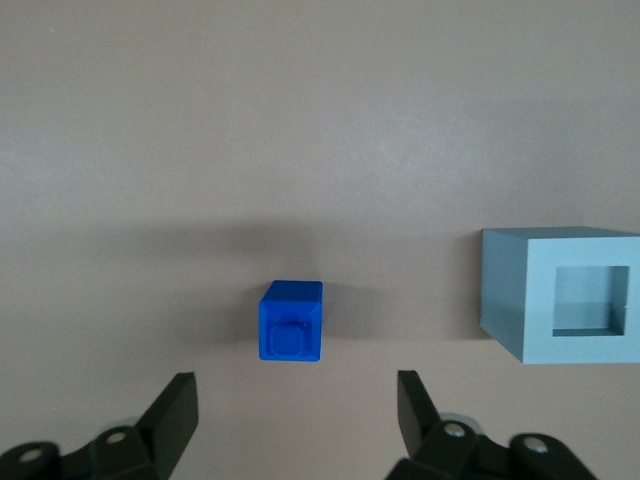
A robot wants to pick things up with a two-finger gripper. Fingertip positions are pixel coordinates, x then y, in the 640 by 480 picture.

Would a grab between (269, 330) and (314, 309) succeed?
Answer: No

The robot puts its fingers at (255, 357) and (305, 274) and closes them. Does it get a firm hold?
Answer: Yes

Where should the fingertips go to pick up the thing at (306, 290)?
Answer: [[250, 320], [335, 321]]

